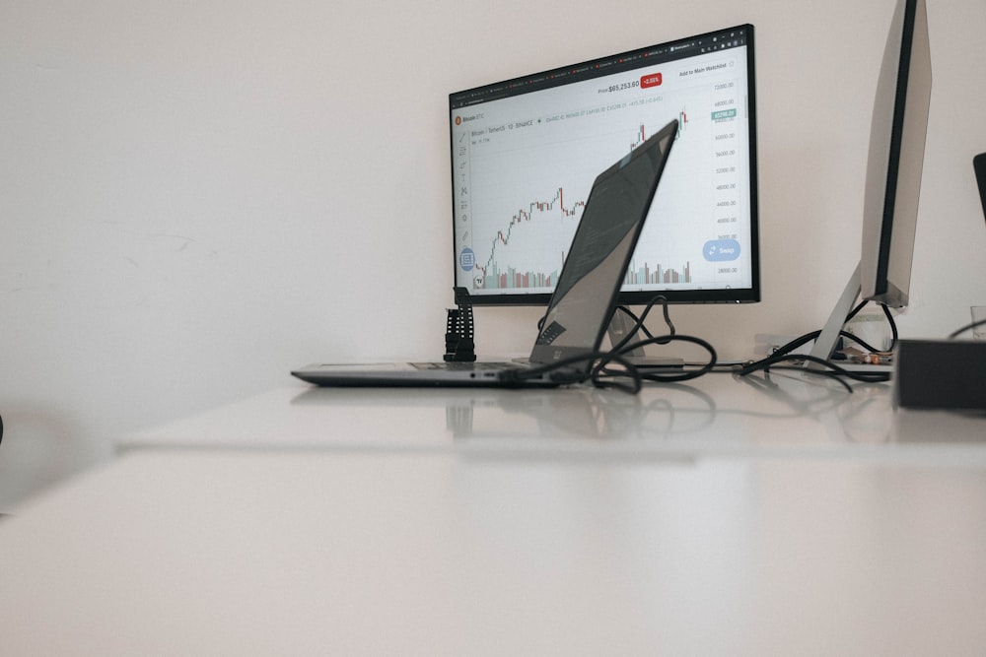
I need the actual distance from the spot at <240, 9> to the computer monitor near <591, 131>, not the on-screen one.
0.79m
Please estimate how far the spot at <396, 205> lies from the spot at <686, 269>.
0.60m
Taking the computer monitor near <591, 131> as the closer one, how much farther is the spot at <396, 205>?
0.33m
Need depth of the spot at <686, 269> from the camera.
1.13m
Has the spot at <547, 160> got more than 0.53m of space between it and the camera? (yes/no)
yes
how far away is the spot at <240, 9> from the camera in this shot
1.58m
